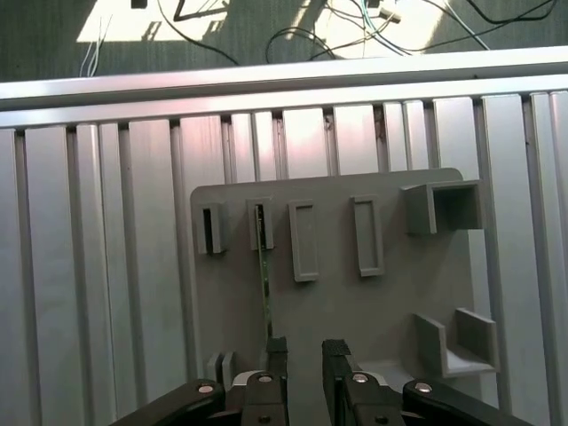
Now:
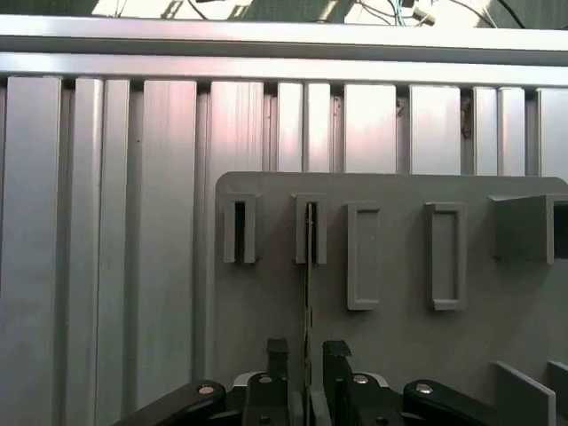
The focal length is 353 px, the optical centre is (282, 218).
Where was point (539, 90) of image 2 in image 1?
[434, 100]
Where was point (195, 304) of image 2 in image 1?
[183, 289]
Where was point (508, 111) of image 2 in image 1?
[412, 118]
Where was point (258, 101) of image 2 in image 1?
[217, 130]
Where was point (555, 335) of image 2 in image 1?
[458, 288]
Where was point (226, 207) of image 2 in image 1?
[197, 213]
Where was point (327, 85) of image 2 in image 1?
[269, 112]
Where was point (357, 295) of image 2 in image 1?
[301, 271]
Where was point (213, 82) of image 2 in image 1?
[181, 118]
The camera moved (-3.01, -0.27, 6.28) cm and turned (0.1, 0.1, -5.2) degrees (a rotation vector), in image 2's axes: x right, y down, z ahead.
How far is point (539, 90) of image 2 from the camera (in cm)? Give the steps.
Match in image 1: (434, 100)
Lens distortion: small
Corrected for the turn = (434, 100) rotated by (-0.1, -0.1, 5.2) degrees = (443, 115)
Shift in x = 443 - 539 = -96 px
Pixels from centre = 443 - 282 = 161 px
Depth = (focal length * move right - pixels from centre * move ahead) / shift = (353 * (-3.01) - 161 * 6.28) / (-96) = (-1062.53 - 1011.08) / (-96) = -2073.61 / (-96) = 21.6 cm
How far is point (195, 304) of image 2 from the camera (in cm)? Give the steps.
Match in image 1: (183, 289)
Lens distortion: small
Corrected for the turn = (183, 289) rotated by (-0.1, -0.1, 5.2) degrees = (176, 280)
Shift in y = 280 - 304 = -24 px
Pixels from centre = 280 - 218 = 62 px
Depth = (focal length * move down - pixels from centre * move ahead) / shift = (353 * (-0.27) - 62 * 6.28) / (-24) = (-95.31 - 389.36) / (-24) = -484.67 / (-24) = 20.2 cm
